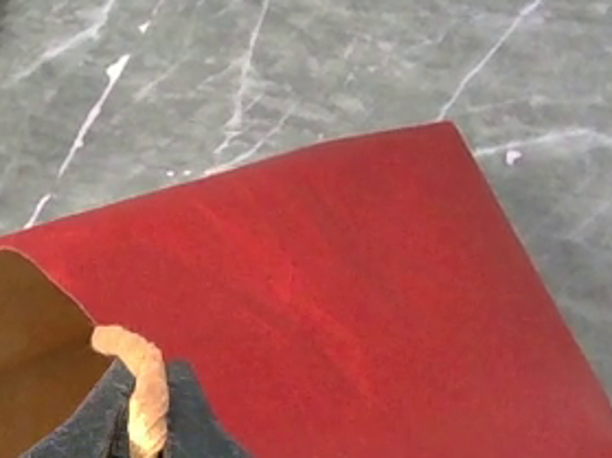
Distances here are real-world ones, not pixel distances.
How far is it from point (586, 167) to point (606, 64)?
7.3 cm

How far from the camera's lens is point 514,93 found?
0.557 m

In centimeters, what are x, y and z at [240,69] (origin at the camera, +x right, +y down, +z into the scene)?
(-4.5, -10.6, 57.5)

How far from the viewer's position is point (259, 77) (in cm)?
57.2

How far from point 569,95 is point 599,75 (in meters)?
0.023

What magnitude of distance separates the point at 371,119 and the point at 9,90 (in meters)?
0.247

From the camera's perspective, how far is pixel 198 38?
0.587m

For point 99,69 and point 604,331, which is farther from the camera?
point 99,69

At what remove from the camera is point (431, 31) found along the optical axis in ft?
1.897

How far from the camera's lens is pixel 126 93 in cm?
57.3

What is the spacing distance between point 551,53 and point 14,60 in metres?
0.356

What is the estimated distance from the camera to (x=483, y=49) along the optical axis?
57.1 cm

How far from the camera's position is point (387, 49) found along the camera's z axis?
1.885ft

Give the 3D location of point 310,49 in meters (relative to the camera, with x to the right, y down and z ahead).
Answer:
(0.001, -0.118, 0.578)

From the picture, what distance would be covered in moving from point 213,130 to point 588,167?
0.745 feet

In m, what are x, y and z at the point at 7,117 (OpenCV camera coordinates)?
(-0.203, -0.077, 0.571)

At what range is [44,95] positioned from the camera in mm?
576

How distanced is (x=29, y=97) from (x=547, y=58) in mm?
338

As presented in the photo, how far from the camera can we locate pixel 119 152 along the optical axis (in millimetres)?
555
